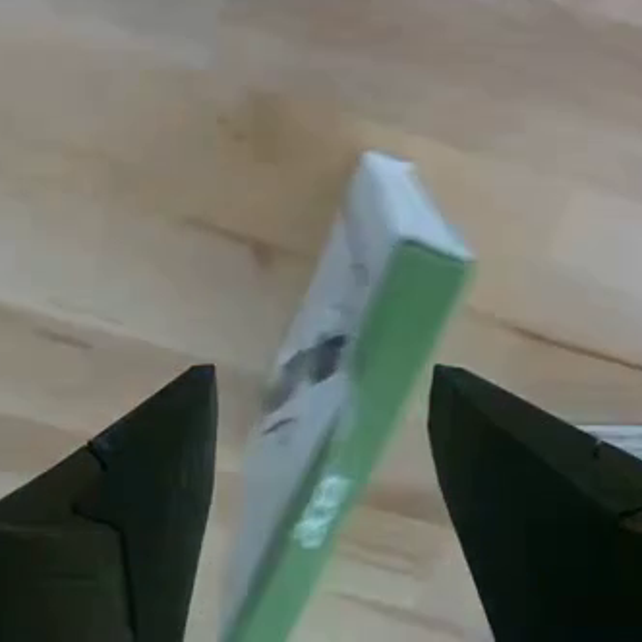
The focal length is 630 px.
Is the separation between the box at (358, 381) and the tool tip below 0.8 inches? Answer: yes
